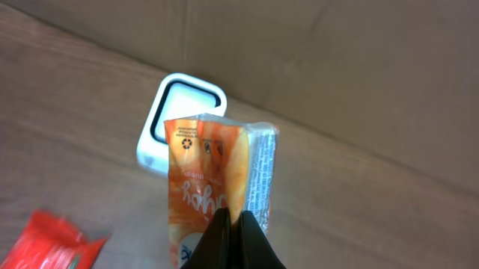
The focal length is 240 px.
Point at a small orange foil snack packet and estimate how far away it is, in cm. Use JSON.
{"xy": [221, 148], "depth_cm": 9.2}
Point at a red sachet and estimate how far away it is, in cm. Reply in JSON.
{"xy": [52, 246], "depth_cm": 27.5}
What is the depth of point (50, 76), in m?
0.368
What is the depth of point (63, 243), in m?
0.283
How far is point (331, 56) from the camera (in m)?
0.289
